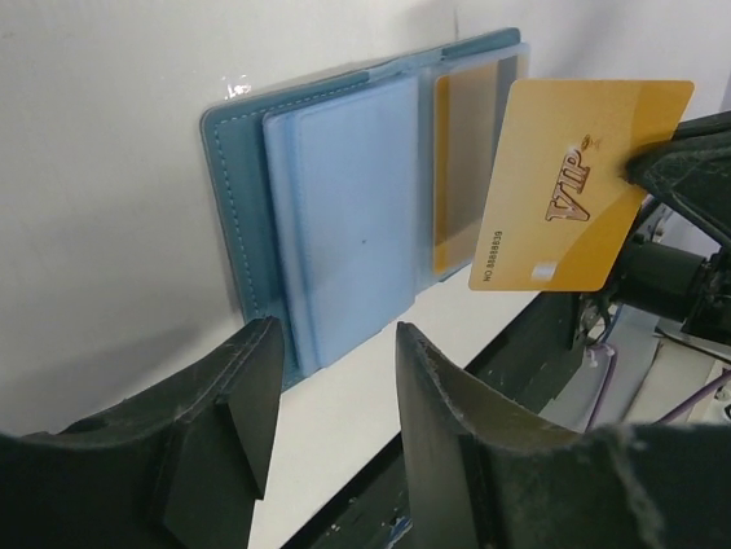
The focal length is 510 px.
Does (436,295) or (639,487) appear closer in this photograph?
(639,487)

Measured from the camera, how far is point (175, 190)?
130 mm

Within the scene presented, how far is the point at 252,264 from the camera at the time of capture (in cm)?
15.4

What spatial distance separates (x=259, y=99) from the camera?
13.8 centimetres

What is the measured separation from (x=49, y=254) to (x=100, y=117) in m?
0.033

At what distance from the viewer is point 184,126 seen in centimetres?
12.6

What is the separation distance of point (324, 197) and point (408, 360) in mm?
70

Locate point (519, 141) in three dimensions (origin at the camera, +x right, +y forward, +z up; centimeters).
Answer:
(4.8, 16.0, 4.2)

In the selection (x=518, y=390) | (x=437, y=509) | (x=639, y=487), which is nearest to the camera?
(x=639, y=487)

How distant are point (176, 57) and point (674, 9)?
37.6 cm

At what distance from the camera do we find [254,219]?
149 millimetres

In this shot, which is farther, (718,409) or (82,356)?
(718,409)

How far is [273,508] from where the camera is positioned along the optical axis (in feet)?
0.694

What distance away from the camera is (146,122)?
0.118m

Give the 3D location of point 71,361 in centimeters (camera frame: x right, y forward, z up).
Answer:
(-7.4, 12.5, -2.2)

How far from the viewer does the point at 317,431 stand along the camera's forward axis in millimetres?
216

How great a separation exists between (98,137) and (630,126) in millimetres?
151

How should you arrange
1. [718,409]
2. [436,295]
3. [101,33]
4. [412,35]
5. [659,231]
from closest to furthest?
[101,33] → [412,35] → [436,295] → [659,231] → [718,409]

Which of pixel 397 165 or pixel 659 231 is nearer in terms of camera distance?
pixel 397 165

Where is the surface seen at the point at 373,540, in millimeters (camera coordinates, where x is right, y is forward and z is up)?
(4, 290, -153)

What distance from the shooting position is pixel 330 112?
0.493 ft

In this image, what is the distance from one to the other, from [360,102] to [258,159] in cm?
3.9

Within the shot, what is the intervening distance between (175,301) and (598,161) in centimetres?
13.9
